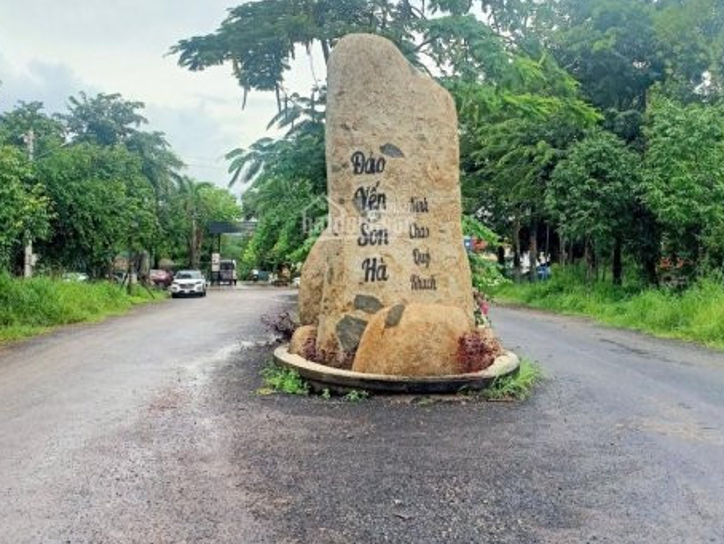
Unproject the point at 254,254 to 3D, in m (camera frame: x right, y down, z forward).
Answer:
(-2.02, -0.33, 12.66)

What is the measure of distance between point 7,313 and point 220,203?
165ft

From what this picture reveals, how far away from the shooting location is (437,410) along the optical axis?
6200mm

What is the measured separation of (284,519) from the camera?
3641 millimetres

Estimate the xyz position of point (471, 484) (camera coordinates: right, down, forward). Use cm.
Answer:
(67, 130, 420)

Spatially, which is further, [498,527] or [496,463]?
[496,463]

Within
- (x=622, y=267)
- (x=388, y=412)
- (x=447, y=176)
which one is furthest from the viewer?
(x=622, y=267)

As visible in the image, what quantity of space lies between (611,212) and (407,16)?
9.02m

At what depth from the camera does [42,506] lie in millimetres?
3791

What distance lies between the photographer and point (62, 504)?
12.5ft

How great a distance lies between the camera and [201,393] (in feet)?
23.2

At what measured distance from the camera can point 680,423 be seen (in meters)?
5.82

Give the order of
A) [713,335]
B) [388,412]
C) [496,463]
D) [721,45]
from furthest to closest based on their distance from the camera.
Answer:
[721,45]
[713,335]
[388,412]
[496,463]

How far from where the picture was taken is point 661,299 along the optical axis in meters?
15.9

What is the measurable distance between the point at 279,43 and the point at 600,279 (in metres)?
16.0

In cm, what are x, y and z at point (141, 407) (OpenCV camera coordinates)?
(-208, 127, 640)

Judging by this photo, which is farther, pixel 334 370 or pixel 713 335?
pixel 713 335

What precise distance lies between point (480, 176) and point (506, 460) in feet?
71.4

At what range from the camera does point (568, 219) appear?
18.9 meters

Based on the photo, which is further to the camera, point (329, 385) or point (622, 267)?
point (622, 267)

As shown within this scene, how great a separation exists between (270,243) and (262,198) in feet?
2.55

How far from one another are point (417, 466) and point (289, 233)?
6773mm

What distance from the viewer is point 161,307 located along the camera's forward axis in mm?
23741
